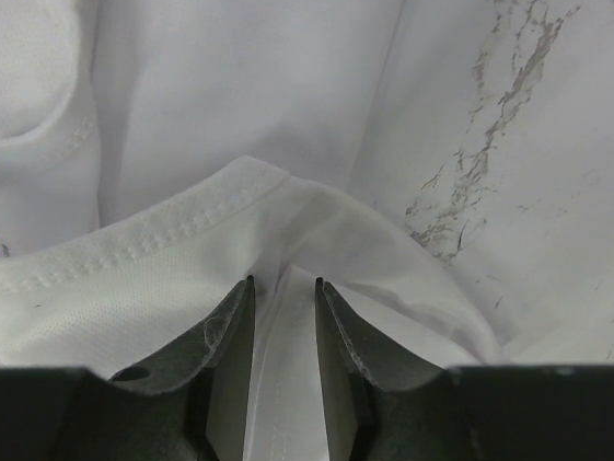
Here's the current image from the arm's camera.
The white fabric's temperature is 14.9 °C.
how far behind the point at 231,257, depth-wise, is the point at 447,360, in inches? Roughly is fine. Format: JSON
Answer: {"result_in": 2}
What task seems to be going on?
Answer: Handling white fabric, perhaps folding it
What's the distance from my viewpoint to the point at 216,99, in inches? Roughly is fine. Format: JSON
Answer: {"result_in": 5}
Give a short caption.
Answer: Gripper over white fabric
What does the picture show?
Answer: A black two-fingered gripper is over white stitched fabric, with a pale surface with brownish-grey streaks at the upper right.
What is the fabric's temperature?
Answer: 14.9 °C
